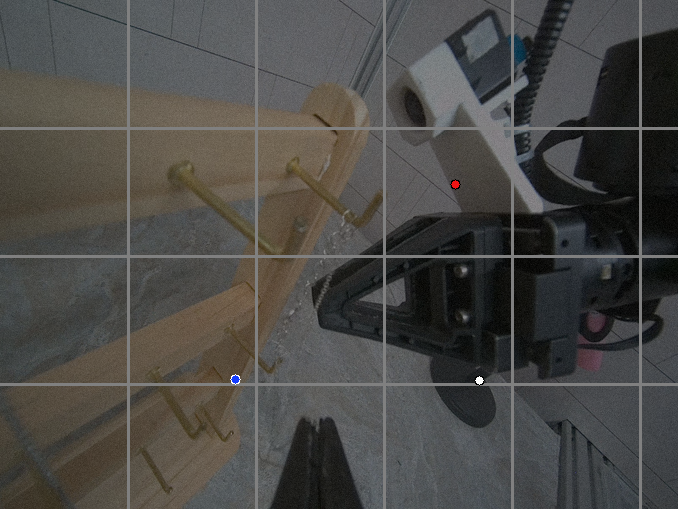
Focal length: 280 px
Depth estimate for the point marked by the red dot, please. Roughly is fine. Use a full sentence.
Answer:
The point marked by the red dot is at a depth of 17 cm.
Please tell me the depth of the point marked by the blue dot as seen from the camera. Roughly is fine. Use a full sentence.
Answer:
The camera depth at the point marked by the blue dot is 19 cm.
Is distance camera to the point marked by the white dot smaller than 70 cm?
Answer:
yep
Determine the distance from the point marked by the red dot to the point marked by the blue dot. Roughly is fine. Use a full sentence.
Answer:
As the crow flies, the point marked by the red dot to the point marked by the blue dot is 19 cm.
